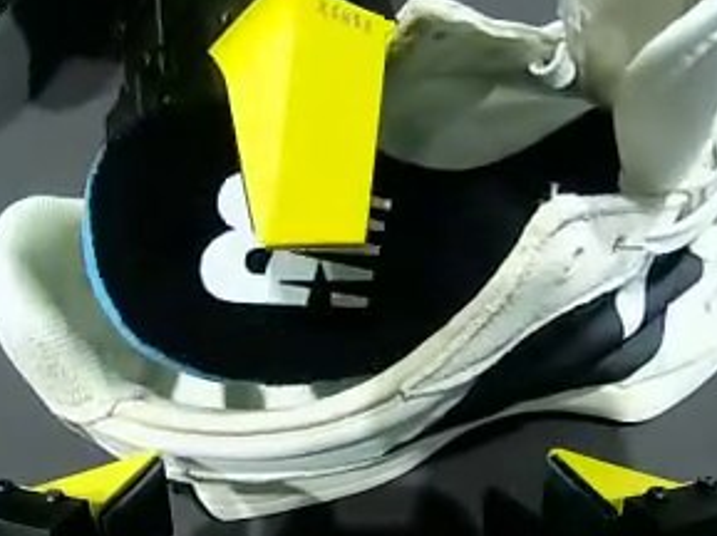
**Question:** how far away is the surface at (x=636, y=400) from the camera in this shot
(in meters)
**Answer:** 0.157

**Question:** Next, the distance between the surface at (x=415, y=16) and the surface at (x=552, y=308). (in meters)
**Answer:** 0.067

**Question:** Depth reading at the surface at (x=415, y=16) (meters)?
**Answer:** 0.104

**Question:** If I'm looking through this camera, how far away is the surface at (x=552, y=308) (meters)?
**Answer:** 0.096

